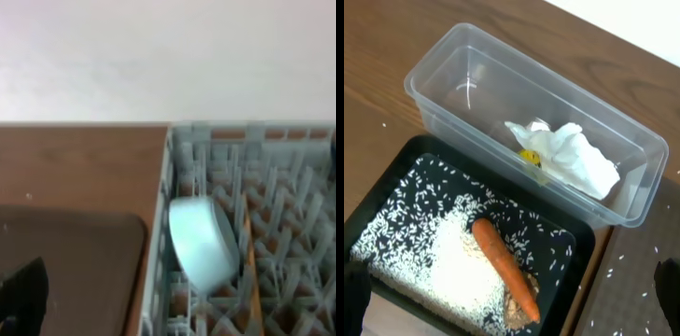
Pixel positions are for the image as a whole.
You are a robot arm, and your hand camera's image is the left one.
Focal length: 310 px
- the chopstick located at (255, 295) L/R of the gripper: right
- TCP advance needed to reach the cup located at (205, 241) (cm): 20.2
